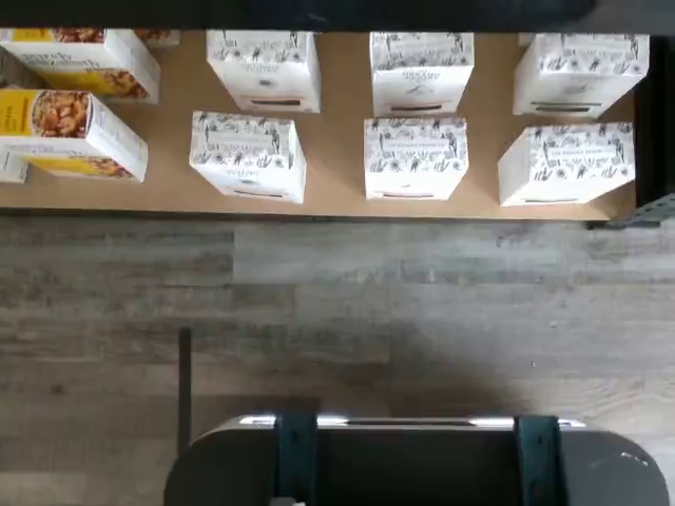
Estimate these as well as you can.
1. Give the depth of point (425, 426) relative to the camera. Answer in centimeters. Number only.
63.3
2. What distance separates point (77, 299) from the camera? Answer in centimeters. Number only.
99.6
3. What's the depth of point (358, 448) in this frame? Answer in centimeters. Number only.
62.6
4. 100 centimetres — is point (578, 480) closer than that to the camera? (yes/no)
Yes.
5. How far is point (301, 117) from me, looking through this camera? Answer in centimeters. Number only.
94.4
